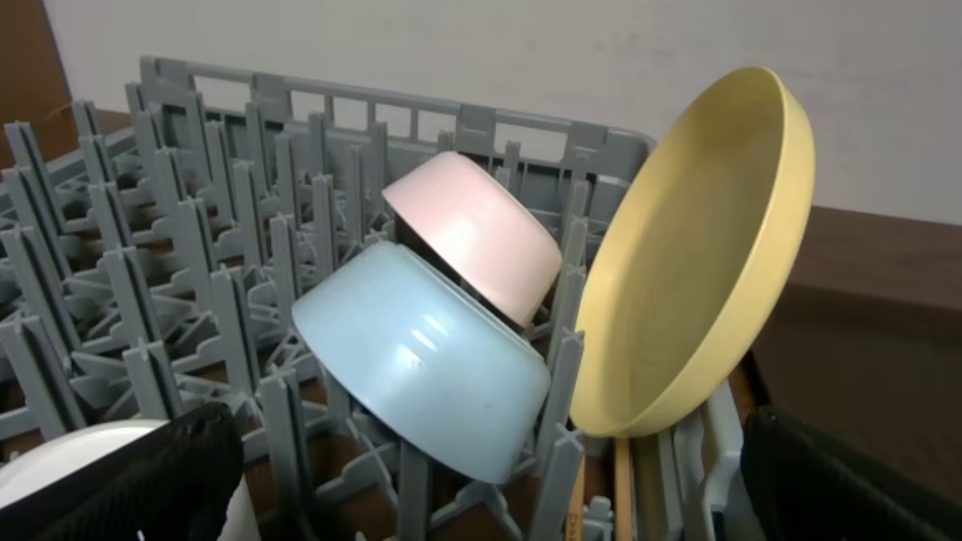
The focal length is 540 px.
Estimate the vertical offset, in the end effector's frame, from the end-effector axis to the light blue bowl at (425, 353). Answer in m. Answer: 0.045 m down
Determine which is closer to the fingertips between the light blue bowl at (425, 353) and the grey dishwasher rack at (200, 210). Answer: The light blue bowl
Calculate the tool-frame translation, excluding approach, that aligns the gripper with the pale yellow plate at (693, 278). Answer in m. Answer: 0.108 m right, 0.068 m down
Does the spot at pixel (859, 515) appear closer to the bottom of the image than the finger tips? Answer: Yes
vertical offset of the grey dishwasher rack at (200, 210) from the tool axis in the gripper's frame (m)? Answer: 0.045 m down
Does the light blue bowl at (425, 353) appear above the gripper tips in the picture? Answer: Yes
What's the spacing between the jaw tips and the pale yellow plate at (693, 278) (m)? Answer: 0.217 m
